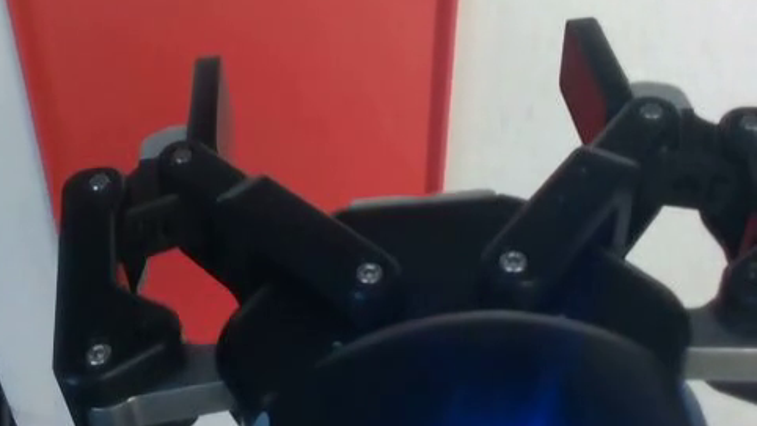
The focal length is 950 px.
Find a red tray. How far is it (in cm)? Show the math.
Position in the image: (225, 29)
Edge pixels: (15, 36), (452, 31)
Size in pixels = sqrt((452 - 15)^2 + (36 - 31)^2) = 437 px
Physical size ≈ 25.8 cm
Depth = focal length * physical size / size in pixels = 950 * 25.8 / 437 = 56.1 cm
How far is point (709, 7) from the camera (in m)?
0.57
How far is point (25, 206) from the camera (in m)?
0.66
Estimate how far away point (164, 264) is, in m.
0.68
